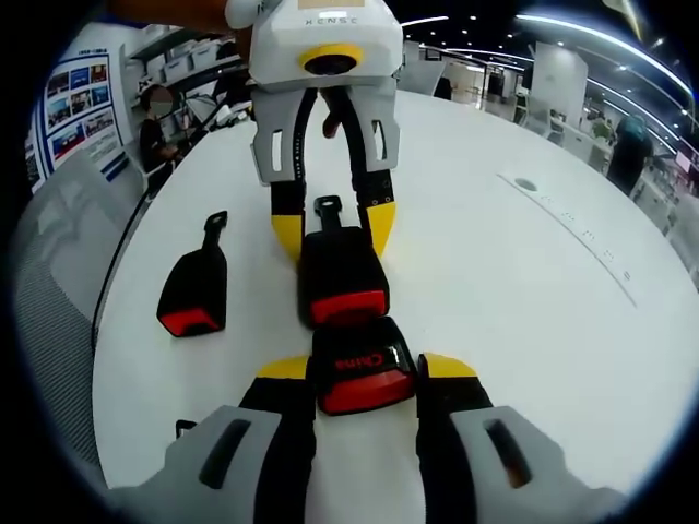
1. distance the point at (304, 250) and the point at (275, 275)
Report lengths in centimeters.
4.0 centimetres
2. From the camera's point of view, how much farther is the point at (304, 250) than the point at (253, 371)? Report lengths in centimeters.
3.7 centimetres
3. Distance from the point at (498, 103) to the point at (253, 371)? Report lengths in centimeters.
561.4 centimetres
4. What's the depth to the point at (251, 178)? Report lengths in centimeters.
32.4 centimetres
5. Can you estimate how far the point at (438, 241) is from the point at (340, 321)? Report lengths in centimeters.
12.1 centimetres
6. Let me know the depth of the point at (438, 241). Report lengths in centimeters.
19.8 centimetres
